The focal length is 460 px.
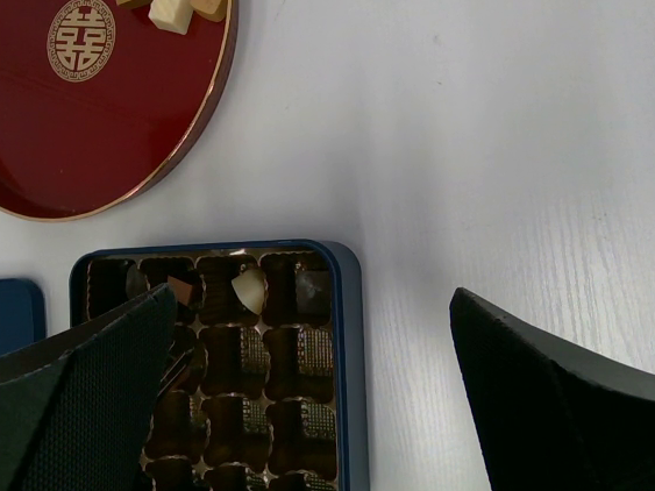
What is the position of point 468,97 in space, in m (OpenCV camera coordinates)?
(0.087, -0.091, 0.280)

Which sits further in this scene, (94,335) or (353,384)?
(353,384)

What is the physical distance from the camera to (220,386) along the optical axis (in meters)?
0.283

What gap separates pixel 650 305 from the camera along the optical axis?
0.825 feet

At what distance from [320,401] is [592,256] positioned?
0.175 metres

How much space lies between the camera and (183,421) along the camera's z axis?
0.321 meters

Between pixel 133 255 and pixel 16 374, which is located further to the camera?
pixel 133 255

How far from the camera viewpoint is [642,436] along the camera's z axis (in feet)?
0.207

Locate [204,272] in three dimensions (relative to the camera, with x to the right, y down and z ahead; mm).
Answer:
(-77, 17, 283)

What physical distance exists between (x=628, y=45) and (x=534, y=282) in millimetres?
143

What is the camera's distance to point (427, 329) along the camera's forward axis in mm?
286

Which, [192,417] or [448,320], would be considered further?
[192,417]

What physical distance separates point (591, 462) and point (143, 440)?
0.352 feet

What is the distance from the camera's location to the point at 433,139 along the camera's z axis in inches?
11.24

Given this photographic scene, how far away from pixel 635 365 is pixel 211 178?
291 mm

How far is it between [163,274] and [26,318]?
0.157 m

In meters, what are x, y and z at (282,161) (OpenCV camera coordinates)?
(-0.031, -0.058, 0.314)

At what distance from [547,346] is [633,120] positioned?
221 millimetres

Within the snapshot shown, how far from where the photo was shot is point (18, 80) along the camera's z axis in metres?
0.382

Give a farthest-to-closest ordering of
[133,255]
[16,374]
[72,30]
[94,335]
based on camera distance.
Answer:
[72,30] > [133,255] > [94,335] > [16,374]

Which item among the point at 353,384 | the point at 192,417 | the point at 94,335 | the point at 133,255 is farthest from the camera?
the point at 192,417

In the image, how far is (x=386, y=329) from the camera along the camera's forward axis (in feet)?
0.962

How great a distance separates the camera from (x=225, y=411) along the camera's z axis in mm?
294
